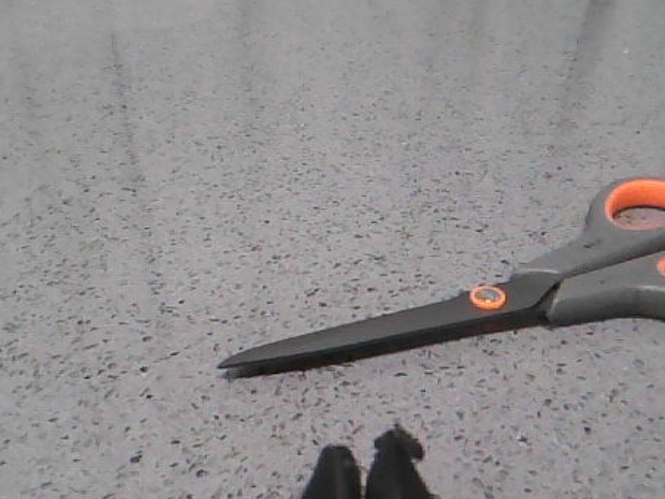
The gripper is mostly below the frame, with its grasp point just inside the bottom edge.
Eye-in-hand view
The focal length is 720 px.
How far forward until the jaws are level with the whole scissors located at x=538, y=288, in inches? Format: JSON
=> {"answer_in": 4.4}
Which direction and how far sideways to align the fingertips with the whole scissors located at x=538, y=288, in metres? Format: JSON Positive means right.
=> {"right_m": 0.056}
